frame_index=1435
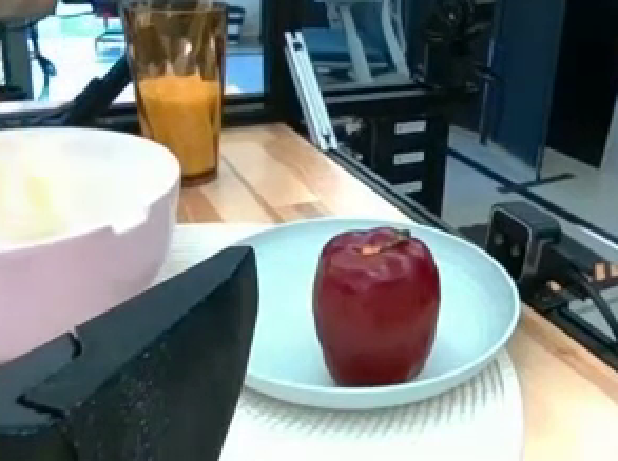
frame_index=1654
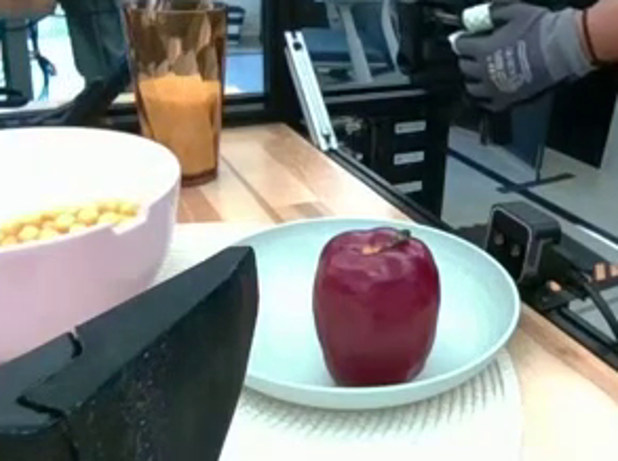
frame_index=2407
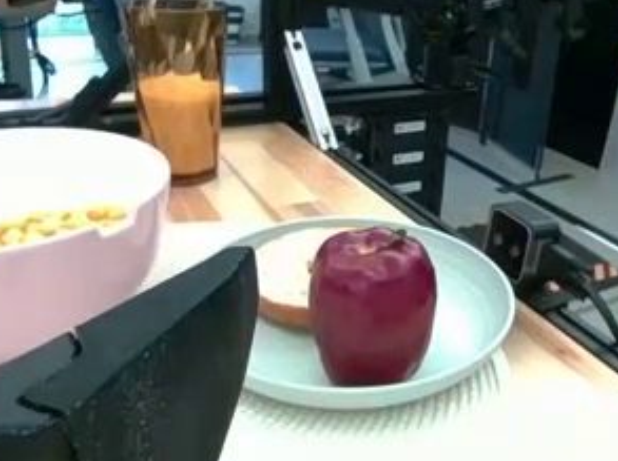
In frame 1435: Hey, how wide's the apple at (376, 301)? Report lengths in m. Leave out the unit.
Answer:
0.063
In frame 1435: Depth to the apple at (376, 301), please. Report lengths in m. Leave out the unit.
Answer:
0.325
